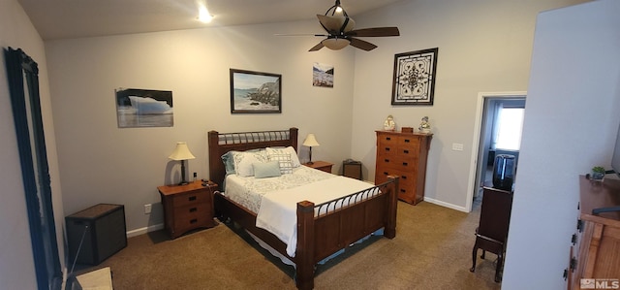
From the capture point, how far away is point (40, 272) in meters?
1.48

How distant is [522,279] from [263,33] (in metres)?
4.44

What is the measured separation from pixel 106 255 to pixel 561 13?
465cm

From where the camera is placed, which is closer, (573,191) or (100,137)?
(573,191)

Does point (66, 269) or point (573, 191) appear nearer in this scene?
point (573, 191)

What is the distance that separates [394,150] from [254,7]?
333cm

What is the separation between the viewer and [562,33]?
1.76 metres

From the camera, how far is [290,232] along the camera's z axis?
8.34 ft

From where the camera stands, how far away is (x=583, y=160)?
1725 mm

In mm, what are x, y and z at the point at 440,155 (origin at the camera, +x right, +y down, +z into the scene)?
(2328, 190, 4645)

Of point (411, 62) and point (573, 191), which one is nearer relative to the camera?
point (573, 191)

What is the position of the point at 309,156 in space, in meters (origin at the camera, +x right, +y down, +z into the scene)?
(-0.01, 0.24, 5.32)

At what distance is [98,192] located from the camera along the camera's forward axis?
3158mm

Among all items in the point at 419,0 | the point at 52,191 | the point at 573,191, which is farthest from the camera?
the point at 419,0

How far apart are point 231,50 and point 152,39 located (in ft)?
3.50

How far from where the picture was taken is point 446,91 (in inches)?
175

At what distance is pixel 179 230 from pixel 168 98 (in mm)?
1745

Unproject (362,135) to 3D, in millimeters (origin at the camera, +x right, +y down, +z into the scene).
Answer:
(1183, -217, 5824)

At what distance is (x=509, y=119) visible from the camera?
23.9 ft

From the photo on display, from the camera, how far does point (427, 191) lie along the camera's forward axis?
192 inches

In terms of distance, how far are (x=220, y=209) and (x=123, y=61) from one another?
90.8 inches

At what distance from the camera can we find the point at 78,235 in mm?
2744

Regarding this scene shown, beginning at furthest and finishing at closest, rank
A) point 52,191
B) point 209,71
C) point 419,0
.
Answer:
point 419,0, point 209,71, point 52,191
